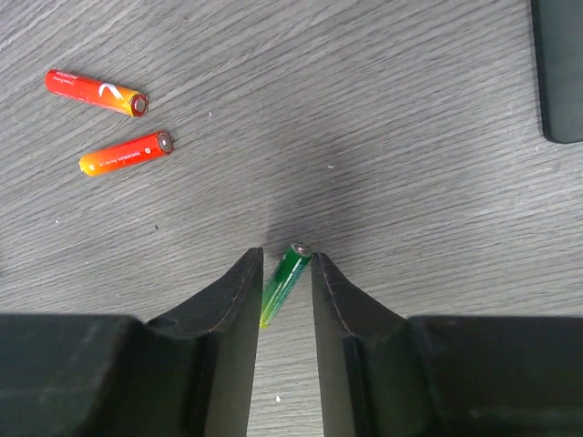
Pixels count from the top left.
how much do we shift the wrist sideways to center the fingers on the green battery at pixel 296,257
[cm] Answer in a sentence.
The side offset from the fingertips to the green battery at pixel 296,257 works out to 0.4 cm right.
